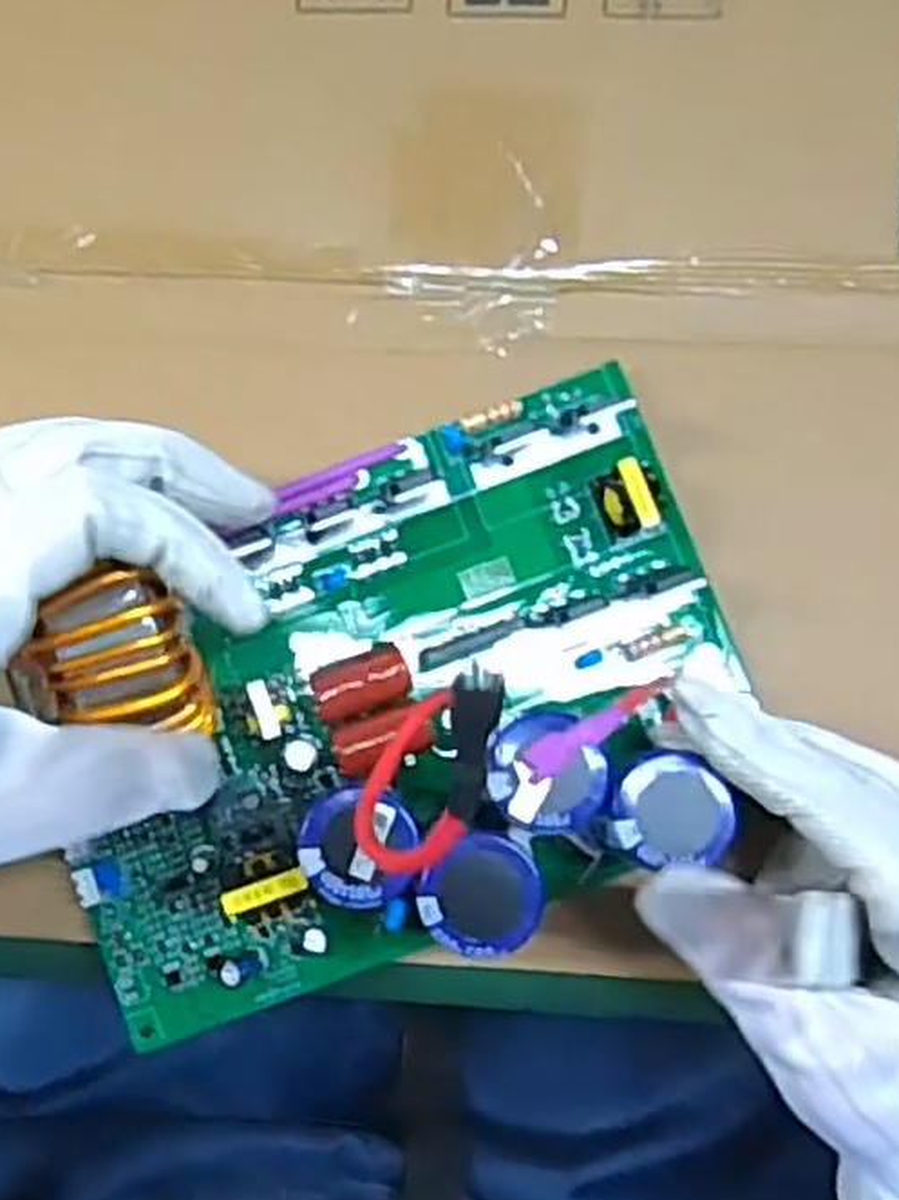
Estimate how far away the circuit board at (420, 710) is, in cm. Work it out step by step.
Edge pixels: (70, 864), (724, 616)
True span ≈ 18.2 cm
Apparent span = √((724 − 70)² + (864 − 616)²) = 699 px
Focal length ≈ 1150 px
Distance from the camera = focal length × true span ÷ apparent span = 1150 × 18.2 ÷ 699 = 29.9 cm
